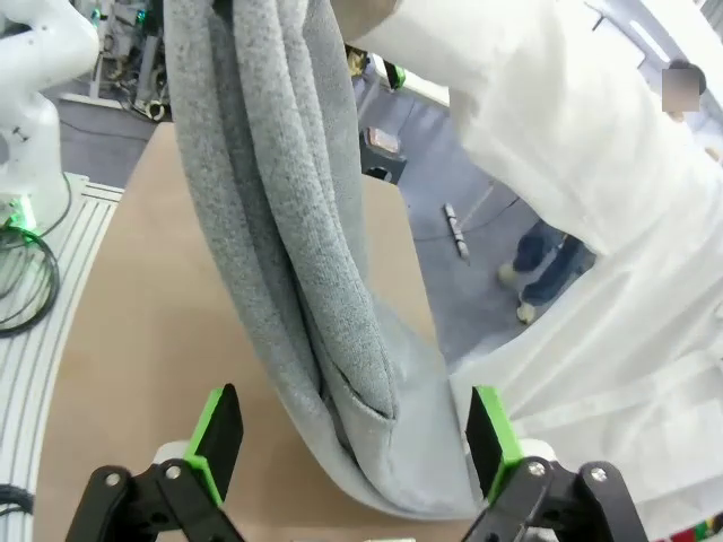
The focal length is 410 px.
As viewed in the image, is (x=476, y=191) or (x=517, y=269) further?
(x=476, y=191)

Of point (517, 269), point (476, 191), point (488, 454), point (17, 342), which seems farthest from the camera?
point (476, 191)

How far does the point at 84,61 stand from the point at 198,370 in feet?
1.864

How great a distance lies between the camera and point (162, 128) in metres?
0.765

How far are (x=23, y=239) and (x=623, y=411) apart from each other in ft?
3.381

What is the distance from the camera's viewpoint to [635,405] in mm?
439

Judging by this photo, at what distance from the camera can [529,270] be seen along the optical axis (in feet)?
8.137

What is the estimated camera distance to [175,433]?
43.9 centimetres

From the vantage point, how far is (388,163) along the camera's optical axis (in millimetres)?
2126

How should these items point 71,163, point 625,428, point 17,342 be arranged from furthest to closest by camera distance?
point 71,163 → point 17,342 → point 625,428

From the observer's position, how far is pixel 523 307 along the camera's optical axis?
7.847 feet

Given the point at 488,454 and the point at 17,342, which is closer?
the point at 488,454

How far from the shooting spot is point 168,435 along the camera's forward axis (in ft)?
1.424

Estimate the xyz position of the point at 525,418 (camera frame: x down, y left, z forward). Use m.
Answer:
(0.198, -0.239, 0.545)

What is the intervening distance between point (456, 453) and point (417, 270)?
0.379 metres

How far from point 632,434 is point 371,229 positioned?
24.28 inches

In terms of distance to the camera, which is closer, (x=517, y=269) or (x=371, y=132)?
(x=371, y=132)

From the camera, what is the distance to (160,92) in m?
2.094

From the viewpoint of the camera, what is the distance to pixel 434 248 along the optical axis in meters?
2.425

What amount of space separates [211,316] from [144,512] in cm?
50.7

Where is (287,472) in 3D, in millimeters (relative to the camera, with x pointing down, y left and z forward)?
(238, 94, 472)

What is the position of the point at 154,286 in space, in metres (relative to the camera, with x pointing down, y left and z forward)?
(0.005, 0.306, 0.549)

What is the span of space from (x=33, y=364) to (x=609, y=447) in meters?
0.872
